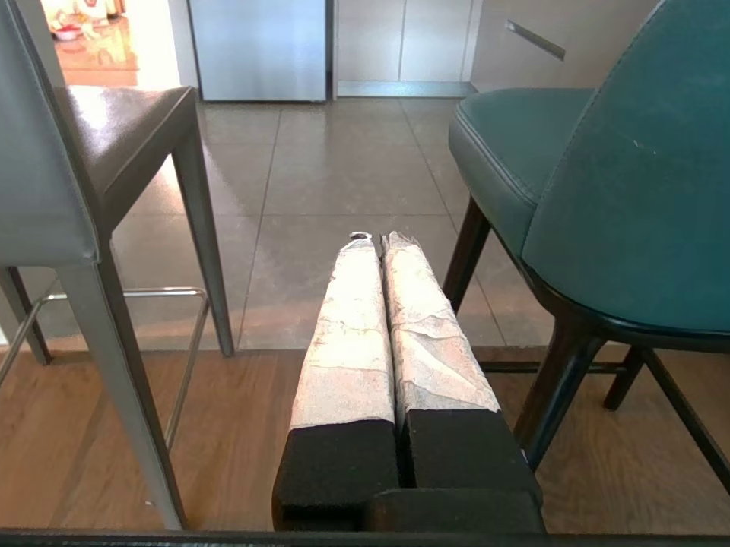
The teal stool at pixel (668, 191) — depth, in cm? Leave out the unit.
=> 31.6
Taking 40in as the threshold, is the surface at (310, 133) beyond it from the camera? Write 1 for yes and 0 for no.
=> 1
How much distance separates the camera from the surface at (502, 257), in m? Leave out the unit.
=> 1.457
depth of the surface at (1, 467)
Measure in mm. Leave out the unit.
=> 833
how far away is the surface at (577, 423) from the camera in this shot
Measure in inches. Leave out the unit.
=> 38.8
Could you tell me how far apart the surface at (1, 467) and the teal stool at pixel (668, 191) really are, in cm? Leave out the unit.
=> 106.4
